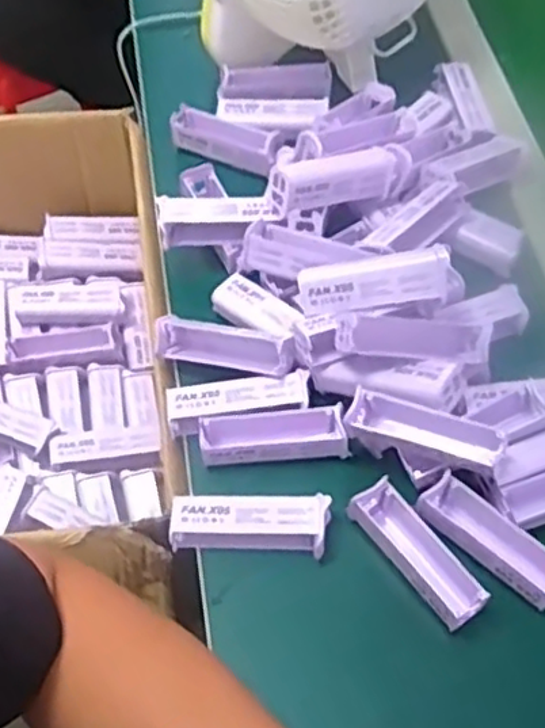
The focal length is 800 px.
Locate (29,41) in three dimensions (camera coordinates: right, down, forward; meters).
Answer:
(-0.368, -0.481, 1.246)

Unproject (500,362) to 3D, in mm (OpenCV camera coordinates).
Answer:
(176, 1, 627)

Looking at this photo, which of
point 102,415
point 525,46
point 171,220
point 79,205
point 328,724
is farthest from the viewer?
point 525,46

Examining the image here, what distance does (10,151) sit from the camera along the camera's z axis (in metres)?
0.758

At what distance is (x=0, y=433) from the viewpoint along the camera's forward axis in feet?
2.176

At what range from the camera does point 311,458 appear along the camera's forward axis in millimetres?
545

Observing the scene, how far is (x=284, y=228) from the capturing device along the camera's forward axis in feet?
1.982

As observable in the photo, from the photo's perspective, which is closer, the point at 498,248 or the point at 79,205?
the point at 498,248

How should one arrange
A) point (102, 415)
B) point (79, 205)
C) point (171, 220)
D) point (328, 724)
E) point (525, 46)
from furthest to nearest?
point (525, 46) → point (79, 205) → point (102, 415) → point (171, 220) → point (328, 724)

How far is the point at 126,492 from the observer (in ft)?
2.186

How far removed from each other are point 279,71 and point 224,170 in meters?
0.115

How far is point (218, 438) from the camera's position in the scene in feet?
1.761

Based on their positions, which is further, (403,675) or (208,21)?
(208,21)

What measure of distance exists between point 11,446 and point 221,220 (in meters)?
0.273

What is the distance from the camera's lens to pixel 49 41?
1246 millimetres

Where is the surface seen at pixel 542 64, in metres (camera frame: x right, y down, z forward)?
(0.472, -0.518, 1.485)

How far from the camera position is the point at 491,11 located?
5.063ft

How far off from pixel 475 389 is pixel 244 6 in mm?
389

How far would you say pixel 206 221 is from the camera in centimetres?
62.1

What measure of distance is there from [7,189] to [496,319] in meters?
0.487

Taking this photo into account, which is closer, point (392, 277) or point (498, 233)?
point (392, 277)

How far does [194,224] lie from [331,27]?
218 millimetres

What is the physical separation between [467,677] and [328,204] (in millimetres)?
350
